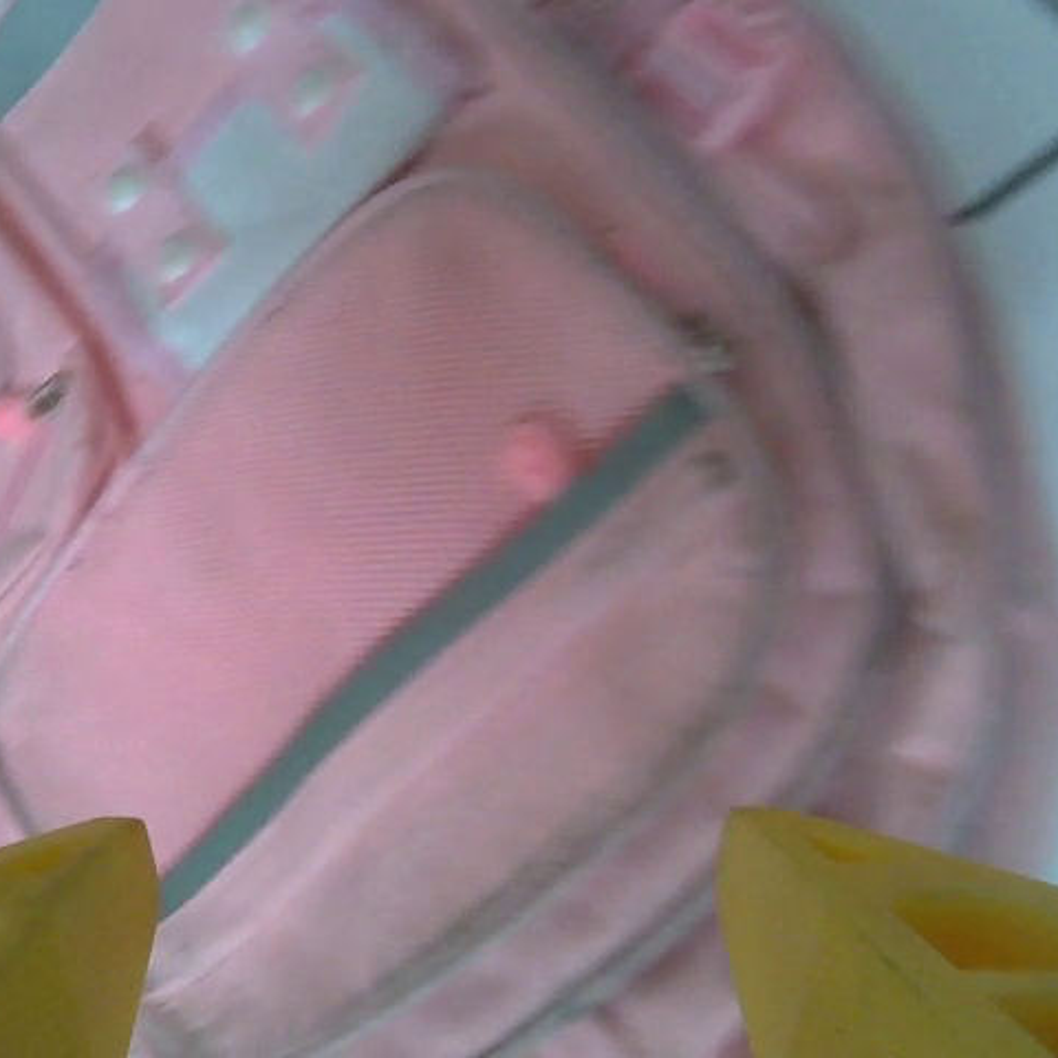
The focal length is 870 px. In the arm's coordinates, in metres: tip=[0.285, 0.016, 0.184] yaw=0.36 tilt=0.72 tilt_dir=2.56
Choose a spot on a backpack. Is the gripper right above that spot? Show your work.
Backpack: at (435, 441)
Going straight down, the gripper lands at: (662, 734)
Gap right in the image ≈ -0.048 m
Gap up in the image ≈ 0.068 m
Image right, in the arm's axes = (cos(yaw), sin(yaw)) = (cos(0.36), sin(0.36)) = (0.936, 0.352)
Image up, in the arm's axes = (-sin(yaw), cos(yaw)) = (-0.352, 0.936)
Move = gap right × image right + gap up × image up = -0.048 × (0.936, 0.352) + 0.068 × (-0.352, 0.936) = (-0.069, 0.047) m
New position = tip + move = (0.285, 0.016) + (-0.069, 0.047) = (0.216, 0.063) m
Length of the move = √((-0.069)² + 0.047²) = 0.083 m
Lined up (within 0.02 m)? 0.083 ≥ 0.02, so no
